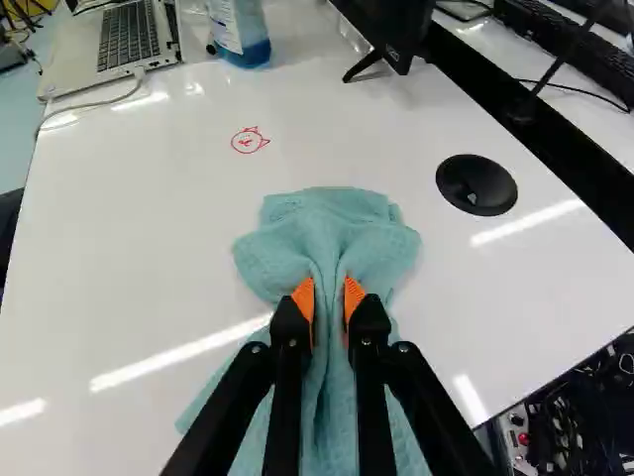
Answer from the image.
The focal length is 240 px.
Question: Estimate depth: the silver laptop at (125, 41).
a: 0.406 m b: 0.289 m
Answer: a: 0.406 m

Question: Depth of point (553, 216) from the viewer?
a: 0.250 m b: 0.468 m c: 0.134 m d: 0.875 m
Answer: a: 0.250 m

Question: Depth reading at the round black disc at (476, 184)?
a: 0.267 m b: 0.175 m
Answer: a: 0.267 m

